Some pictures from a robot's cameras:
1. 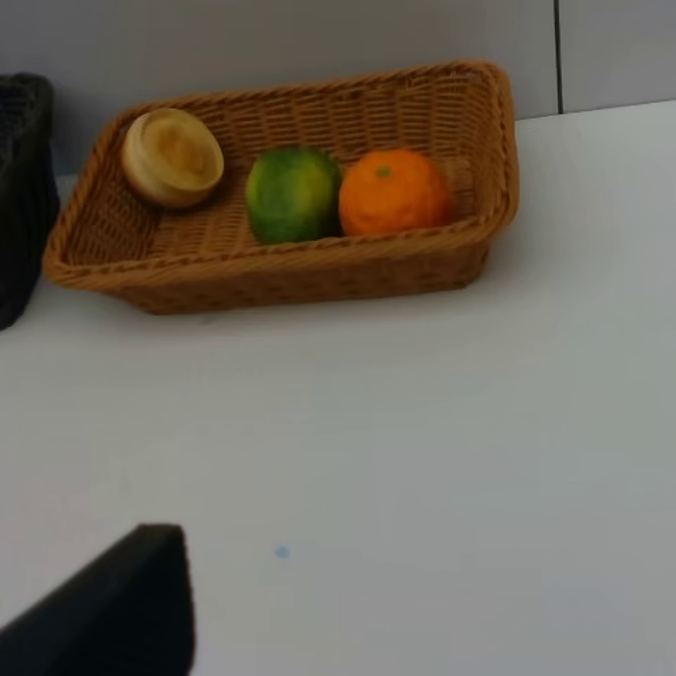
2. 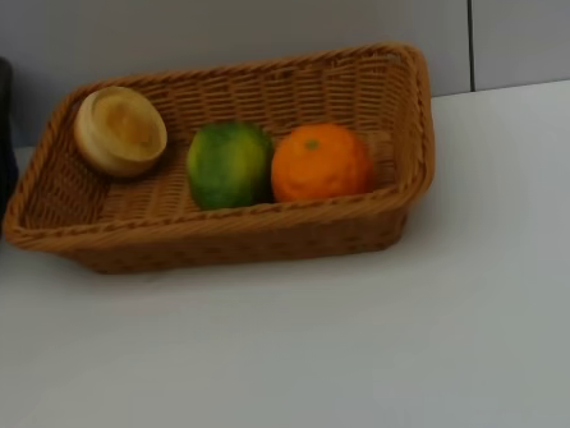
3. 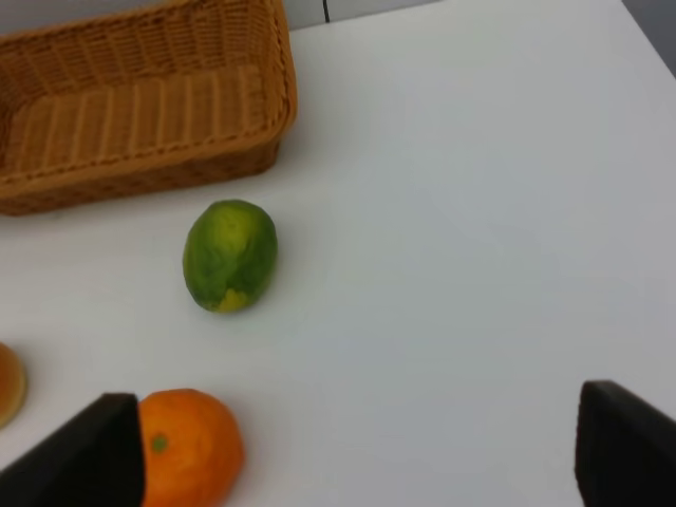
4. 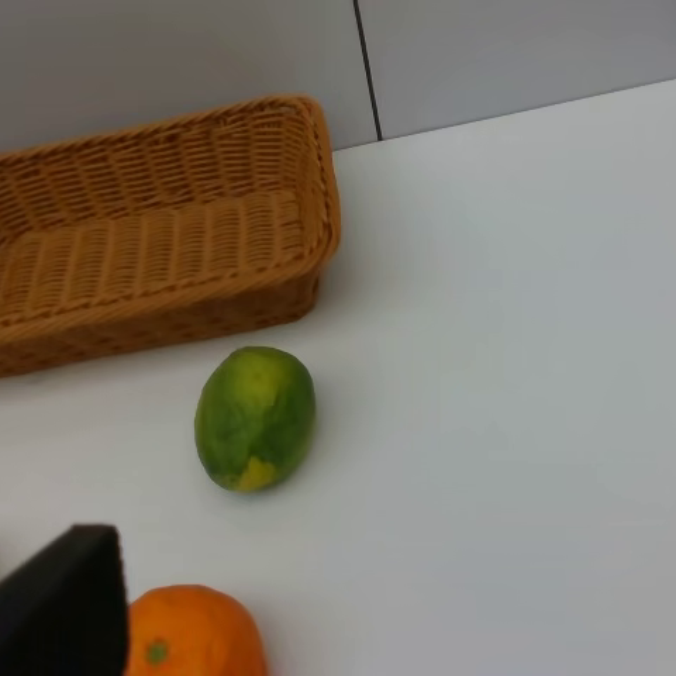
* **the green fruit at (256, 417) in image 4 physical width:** 6.4 centimeters
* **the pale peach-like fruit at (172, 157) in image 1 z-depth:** 60.5 centimeters
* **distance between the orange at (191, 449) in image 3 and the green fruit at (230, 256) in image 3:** 12.7 centimeters
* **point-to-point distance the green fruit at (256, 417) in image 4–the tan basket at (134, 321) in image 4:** 13.2 centimeters
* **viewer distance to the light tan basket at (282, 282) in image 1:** 53.5 centimeters
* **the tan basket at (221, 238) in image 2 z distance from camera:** 52.7 centimeters
